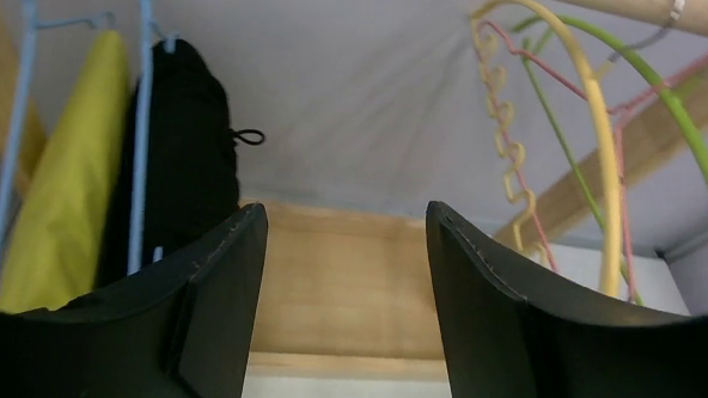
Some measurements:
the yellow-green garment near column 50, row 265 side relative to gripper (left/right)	left
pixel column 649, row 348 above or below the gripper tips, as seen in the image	below
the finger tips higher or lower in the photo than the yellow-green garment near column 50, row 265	higher
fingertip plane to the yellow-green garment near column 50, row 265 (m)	0.042
